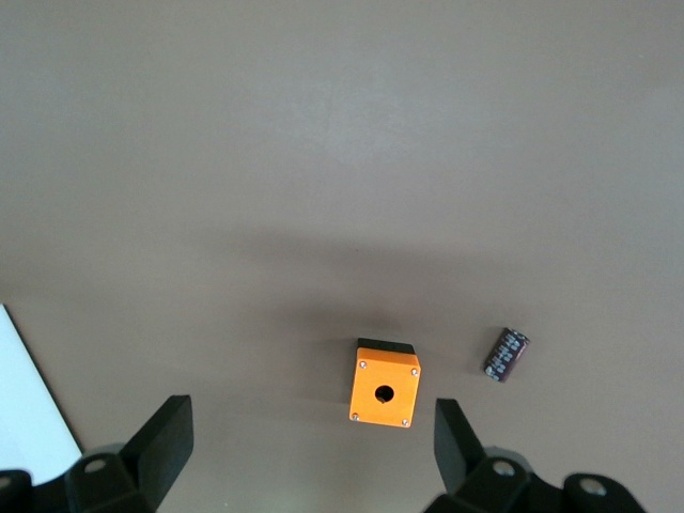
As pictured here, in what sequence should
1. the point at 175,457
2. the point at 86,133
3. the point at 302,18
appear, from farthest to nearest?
the point at 86,133 → the point at 302,18 → the point at 175,457

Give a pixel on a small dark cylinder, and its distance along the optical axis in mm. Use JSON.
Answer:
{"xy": [506, 355], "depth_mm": 498}

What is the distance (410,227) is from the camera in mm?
493

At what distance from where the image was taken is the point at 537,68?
1.487 ft

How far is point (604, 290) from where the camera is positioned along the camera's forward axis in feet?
1.645

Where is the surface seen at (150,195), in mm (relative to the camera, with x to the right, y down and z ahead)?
(-234, -76, 495)

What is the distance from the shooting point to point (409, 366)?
46.4cm

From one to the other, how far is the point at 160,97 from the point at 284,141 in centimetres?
15.1

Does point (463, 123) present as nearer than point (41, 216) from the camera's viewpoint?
Yes

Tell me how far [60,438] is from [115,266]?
0.831 feet

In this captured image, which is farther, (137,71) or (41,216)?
(41,216)

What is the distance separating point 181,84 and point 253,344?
1.058 feet

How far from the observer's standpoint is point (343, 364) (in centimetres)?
53.2

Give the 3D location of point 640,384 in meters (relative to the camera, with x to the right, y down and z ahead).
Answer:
(0.379, 0.162, 0.524)

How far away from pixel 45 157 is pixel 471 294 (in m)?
0.541

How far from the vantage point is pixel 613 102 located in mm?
458

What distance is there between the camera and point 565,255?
494 millimetres

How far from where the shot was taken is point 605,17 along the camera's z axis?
1.447 ft
